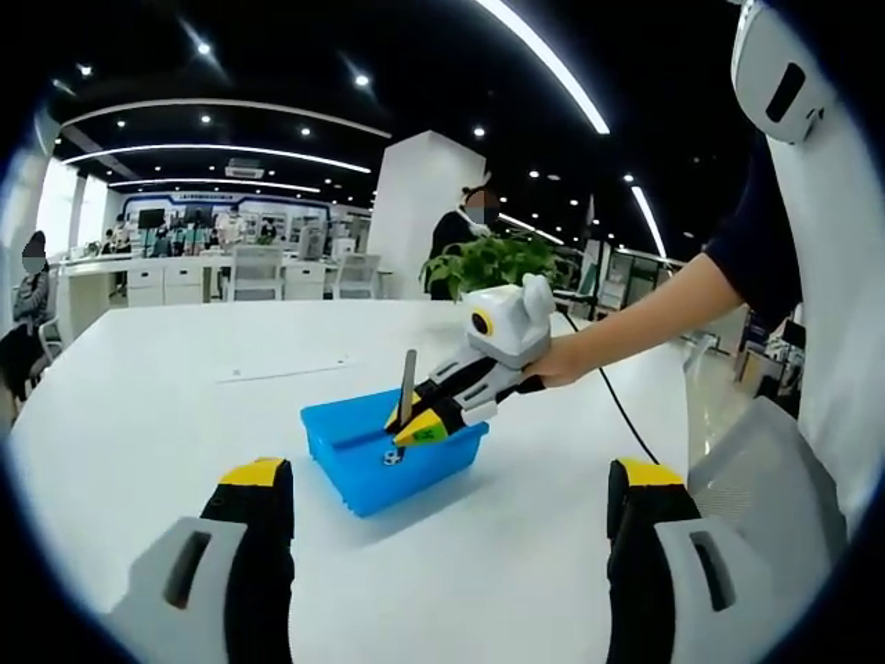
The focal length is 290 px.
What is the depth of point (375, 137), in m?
3.580
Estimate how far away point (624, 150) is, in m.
2.604
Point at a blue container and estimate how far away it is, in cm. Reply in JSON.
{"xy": [349, 441], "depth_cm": 30.1}
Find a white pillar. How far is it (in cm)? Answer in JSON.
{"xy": [425, 169], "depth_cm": 305.5}
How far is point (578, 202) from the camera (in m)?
4.566
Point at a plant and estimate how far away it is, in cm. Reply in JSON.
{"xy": [487, 262], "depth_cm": 76.6}
